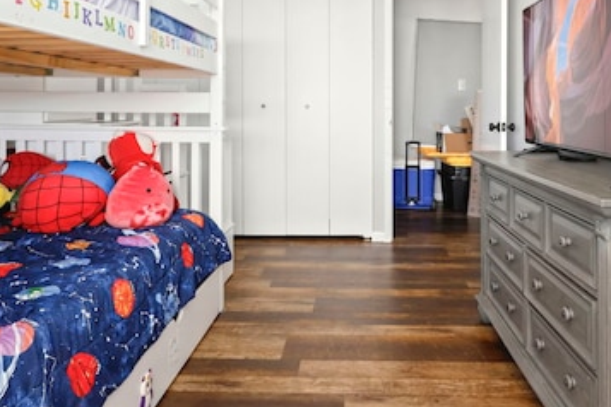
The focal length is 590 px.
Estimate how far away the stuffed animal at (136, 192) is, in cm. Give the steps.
Edges: (105, 204), (176, 204)
True size ≈ 27.0 cm
Size in pixels = 176 - 105 = 71 px
Distance from the camera = focal length · true size / size in pixels = 590 · 27.0 / 71 = 224.4 cm
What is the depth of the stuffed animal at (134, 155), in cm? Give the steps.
Edges: (106, 154), (156, 154)
True size ≈ 22.3 cm
Size in pixels = 156 - 106 = 50 px
Distance from the camera = focal length · true size / size in pixels = 590 · 22.3 / 50 = 263.1 cm
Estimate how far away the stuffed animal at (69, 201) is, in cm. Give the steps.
Edges: (14, 197), (108, 197)
True size ≈ 34.9 cm
Size in pixels = 108 - 14 = 94 px
Distance from the camera = focal length · true size / size in pixels = 590 · 34.9 / 94 = 219.1 cm
